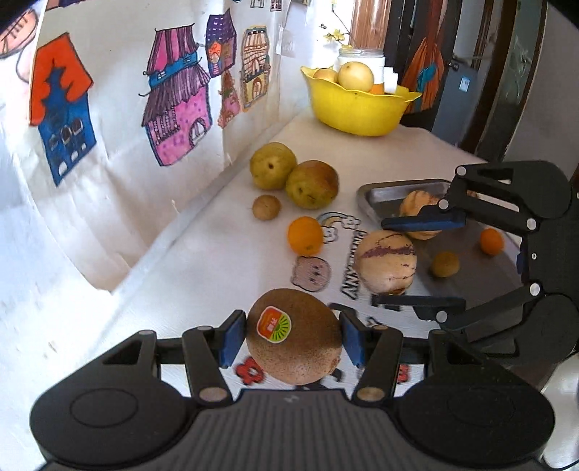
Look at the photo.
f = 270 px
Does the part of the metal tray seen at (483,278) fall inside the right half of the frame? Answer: yes
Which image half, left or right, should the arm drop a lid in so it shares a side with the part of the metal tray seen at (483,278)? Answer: right
